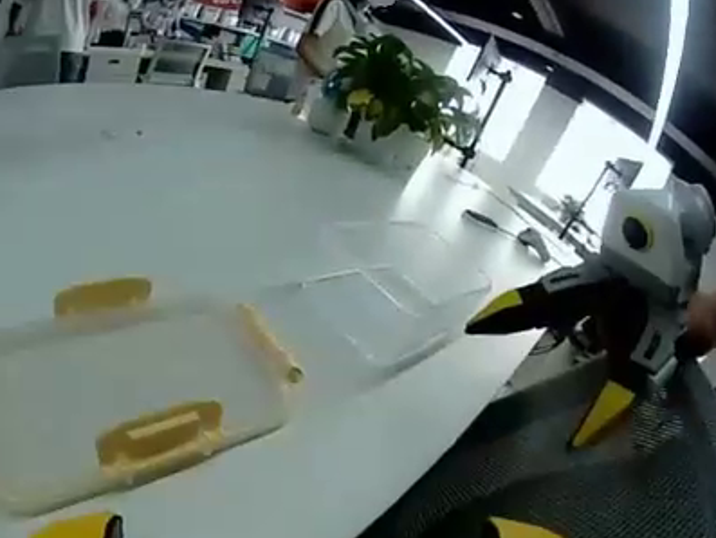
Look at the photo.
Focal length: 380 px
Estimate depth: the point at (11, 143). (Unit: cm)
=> 35.4 centimeters
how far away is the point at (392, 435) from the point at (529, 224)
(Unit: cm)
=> 138.5 centimeters
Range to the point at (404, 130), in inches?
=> 34.0 inches
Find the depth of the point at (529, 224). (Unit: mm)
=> 1410 millimeters
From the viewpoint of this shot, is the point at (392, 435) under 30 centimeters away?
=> yes
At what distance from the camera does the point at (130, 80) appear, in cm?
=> 239.9 centimeters
